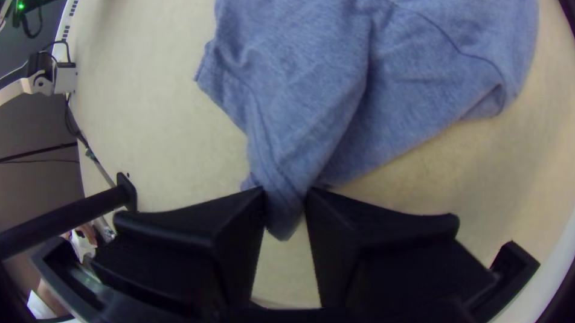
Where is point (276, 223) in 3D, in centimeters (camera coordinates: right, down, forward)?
(-0.6, 3.6, 11.7)

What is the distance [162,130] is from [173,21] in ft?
0.34

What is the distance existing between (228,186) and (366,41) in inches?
5.42

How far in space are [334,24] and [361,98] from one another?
42 millimetres

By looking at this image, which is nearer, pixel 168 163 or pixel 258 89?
pixel 258 89

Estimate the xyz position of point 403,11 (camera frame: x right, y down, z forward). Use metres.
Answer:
(0.068, -0.084, 0.082)

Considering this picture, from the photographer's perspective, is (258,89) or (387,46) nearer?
(387,46)

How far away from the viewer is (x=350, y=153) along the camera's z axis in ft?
0.38

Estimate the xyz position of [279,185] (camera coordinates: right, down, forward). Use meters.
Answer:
(-0.004, 0.012, 0.107)

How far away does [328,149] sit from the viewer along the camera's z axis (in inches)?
4.01

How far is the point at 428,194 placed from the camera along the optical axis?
116 mm

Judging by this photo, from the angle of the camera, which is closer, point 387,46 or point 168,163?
point 387,46

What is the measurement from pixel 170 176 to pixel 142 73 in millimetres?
111

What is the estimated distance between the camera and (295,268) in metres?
0.16

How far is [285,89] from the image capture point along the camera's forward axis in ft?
0.33

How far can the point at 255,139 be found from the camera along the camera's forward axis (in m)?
0.11

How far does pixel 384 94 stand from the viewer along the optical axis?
3.89 inches

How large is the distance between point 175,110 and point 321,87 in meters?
0.13

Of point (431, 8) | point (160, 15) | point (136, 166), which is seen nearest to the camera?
point (431, 8)

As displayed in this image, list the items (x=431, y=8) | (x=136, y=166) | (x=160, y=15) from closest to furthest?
(x=431, y=8) < (x=160, y=15) < (x=136, y=166)

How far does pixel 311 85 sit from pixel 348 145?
0.135ft

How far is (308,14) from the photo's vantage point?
0.299 feet

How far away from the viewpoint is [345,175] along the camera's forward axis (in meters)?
0.12
